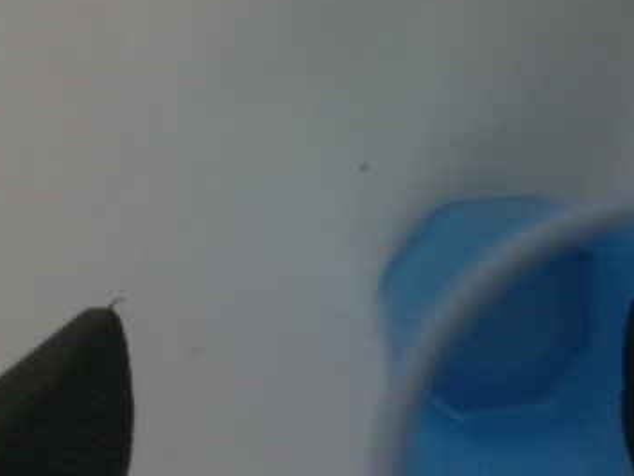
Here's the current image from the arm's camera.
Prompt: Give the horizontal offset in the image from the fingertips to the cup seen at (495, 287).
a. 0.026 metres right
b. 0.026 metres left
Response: a

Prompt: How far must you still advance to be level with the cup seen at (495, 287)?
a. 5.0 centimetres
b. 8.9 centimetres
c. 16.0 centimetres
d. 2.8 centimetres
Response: a

